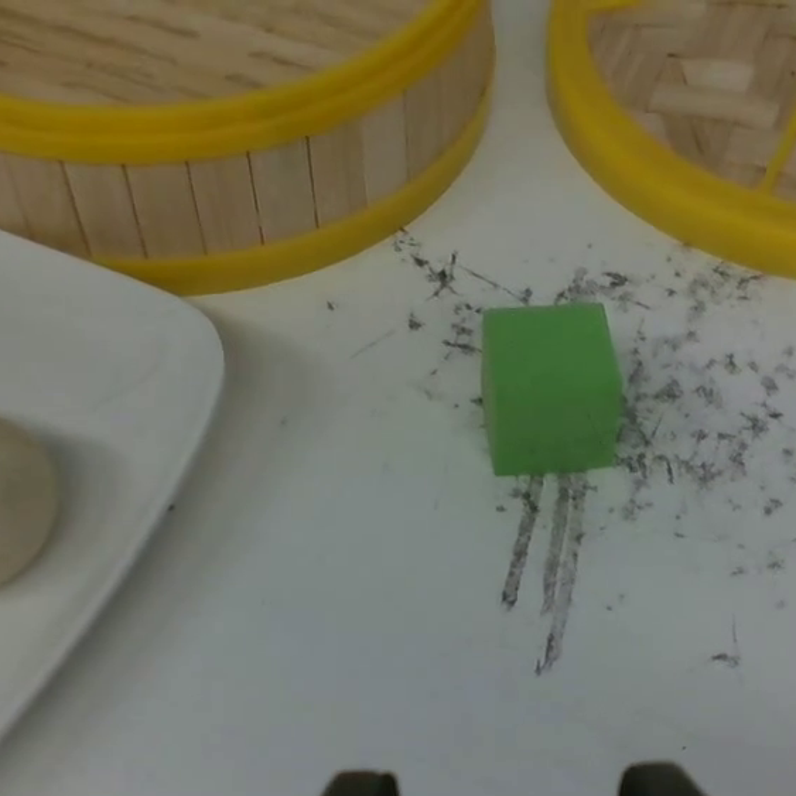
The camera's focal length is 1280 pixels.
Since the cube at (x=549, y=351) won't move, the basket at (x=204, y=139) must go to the right in the image to meet it.
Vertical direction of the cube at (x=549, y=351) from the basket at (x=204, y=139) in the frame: down
